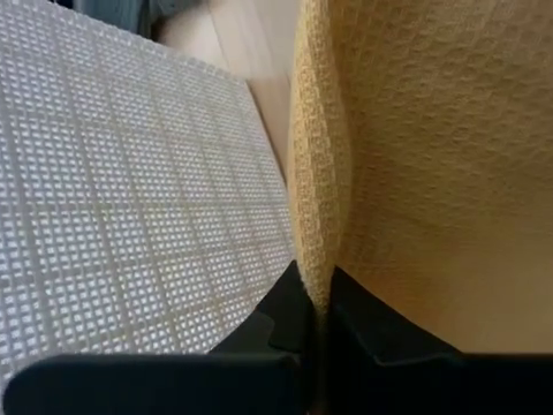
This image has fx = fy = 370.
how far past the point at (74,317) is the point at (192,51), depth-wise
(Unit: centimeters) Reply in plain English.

It's 20.3 cm deeper.

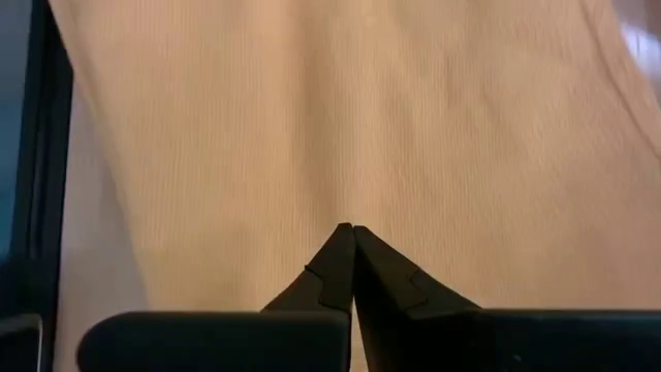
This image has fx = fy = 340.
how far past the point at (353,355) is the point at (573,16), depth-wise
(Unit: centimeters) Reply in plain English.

It's 2.2 cm deeper.

